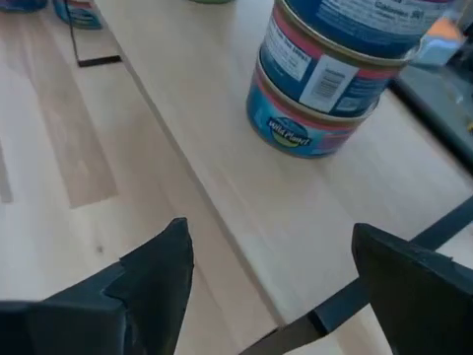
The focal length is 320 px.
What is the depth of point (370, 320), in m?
0.322
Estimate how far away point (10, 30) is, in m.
0.411
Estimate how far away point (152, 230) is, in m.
0.313
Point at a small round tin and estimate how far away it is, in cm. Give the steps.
Pixel: (333, 78)
Edges: (264, 41), (385, 88)
Apparent span = √((385 − 264)² + (88 − 41)²) = 130 px
True span ≈ 7.1 cm
Distance from the camera = focal length × true span / apparent span = 320 × 7.1 / 130 = 17.5 cm
